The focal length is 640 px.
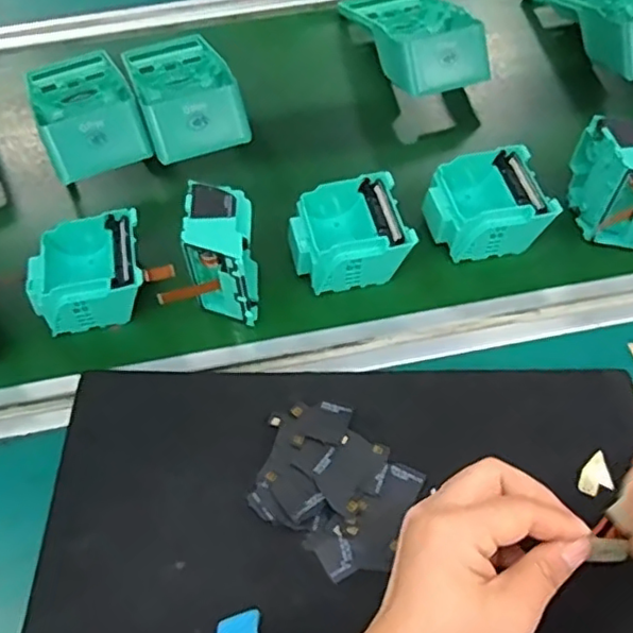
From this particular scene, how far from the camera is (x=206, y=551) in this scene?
0.340m

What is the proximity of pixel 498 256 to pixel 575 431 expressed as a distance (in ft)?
0.488

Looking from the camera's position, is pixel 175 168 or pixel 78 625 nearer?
pixel 78 625

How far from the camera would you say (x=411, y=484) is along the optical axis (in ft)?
1.189

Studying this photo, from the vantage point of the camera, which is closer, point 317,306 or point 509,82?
point 317,306

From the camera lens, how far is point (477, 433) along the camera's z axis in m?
0.377

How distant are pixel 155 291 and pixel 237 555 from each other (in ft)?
0.679

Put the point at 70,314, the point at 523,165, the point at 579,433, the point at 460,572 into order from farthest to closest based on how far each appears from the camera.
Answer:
the point at 523,165, the point at 70,314, the point at 579,433, the point at 460,572

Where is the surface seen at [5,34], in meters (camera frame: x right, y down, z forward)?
(-0.326, -0.296, 0.670)

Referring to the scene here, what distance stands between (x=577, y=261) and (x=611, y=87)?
21.8 cm

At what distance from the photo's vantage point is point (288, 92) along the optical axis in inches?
23.61

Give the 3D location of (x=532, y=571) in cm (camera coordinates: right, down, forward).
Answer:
(9.2, 10.8, 27.2)

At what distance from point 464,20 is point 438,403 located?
37.8cm

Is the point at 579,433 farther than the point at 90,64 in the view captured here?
No

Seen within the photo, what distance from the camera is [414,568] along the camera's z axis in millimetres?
267

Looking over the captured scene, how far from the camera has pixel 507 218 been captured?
1.483 feet

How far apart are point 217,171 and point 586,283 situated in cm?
30.1

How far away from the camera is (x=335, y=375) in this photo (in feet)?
1.320

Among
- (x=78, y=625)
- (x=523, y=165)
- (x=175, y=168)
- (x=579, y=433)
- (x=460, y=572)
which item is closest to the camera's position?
(x=460, y=572)

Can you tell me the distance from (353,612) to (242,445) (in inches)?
4.31

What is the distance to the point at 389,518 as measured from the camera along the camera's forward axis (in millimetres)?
353

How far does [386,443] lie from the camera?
37.6cm

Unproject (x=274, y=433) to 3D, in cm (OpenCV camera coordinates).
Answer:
(-2.5, 7.0, 37.8)
